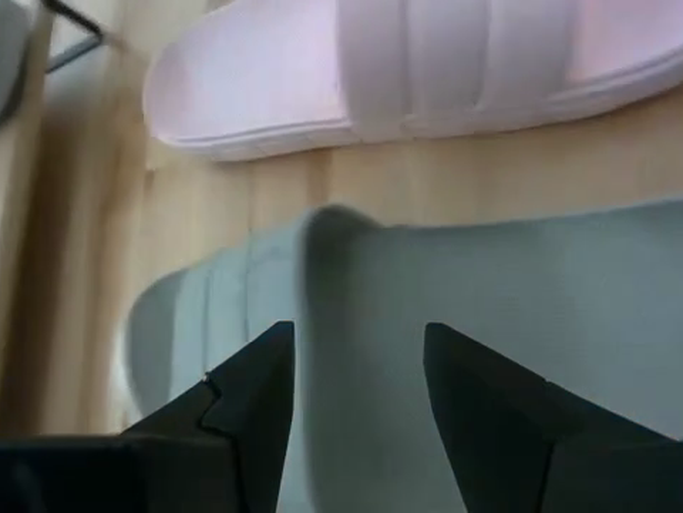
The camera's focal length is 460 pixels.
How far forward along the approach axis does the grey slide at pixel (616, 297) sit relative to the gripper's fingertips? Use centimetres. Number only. 3.8
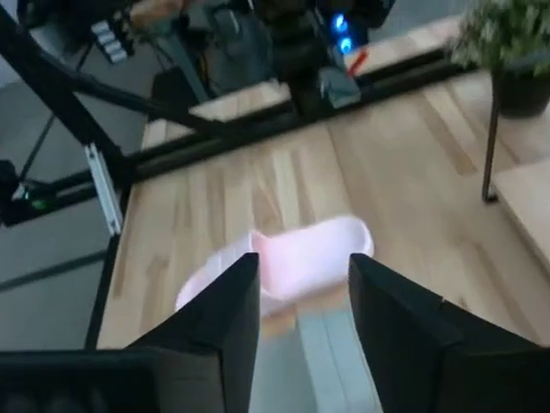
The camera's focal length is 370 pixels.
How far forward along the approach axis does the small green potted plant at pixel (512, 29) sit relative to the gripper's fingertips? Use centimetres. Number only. 34.3
